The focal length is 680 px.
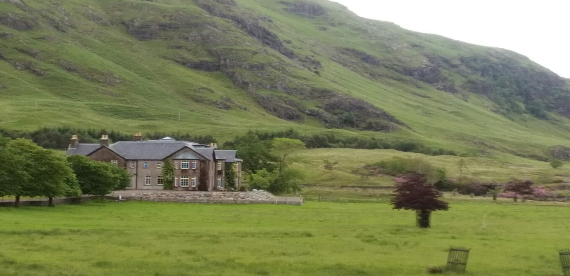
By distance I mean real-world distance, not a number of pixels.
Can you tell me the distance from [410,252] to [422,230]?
1282 centimetres

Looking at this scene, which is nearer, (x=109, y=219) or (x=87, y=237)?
(x=87, y=237)

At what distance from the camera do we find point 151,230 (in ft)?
156

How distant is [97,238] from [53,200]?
32194 millimetres

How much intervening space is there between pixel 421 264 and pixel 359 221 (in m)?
24.8

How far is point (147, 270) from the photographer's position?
32.1m

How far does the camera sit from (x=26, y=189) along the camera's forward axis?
67125 millimetres

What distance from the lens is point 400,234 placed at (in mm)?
49312

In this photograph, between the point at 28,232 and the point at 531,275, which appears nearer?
the point at 531,275

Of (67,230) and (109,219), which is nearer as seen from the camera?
(67,230)

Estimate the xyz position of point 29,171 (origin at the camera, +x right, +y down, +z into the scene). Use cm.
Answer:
(-2580, 342, 6900)

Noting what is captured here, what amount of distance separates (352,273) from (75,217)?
110 feet

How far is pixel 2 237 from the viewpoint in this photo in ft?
135

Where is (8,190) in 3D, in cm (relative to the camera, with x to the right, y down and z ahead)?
(-2597, 498, 6425)

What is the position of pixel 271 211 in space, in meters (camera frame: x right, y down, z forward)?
(-1.45, 7.69, 71.38)

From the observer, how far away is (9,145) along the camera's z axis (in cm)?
7281

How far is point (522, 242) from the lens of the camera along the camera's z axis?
4531cm

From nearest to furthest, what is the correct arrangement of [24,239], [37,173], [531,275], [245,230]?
[531,275] < [24,239] < [245,230] < [37,173]

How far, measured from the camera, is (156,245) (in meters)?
40.1

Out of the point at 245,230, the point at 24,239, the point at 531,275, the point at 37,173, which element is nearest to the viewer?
the point at 531,275

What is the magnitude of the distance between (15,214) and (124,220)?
9.21 m

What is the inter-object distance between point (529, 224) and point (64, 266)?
139ft

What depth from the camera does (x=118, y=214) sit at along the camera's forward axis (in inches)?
2525
